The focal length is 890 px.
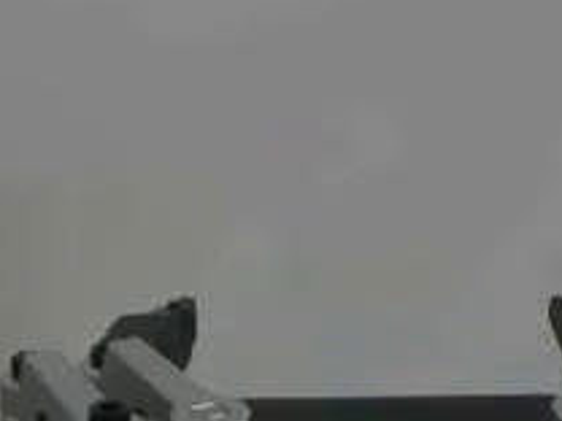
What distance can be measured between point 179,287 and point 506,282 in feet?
0.817

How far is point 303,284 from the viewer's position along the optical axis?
69.1 cm

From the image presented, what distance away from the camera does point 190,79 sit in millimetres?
659

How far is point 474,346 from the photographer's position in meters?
0.691

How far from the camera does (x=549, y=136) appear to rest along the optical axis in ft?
2.116

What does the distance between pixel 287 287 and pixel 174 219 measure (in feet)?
0.330

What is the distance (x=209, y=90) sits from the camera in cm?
66.0

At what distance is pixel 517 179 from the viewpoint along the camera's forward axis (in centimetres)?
65.6

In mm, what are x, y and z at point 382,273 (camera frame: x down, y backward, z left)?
(47, -683, -77)

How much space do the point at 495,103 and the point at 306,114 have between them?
5.47 inches

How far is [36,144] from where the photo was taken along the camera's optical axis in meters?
0.682

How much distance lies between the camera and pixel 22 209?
27.40 inches

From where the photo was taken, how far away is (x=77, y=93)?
0.669 m

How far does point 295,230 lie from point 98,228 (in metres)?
0.151

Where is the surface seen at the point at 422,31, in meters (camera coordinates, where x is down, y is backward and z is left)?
(-0.130, -0.634, -0.103)

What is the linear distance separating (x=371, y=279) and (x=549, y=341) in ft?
0.473

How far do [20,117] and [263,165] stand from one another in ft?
0.614

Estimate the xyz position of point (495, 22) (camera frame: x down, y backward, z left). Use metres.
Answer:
(-0.135, -0.628, -0.155)
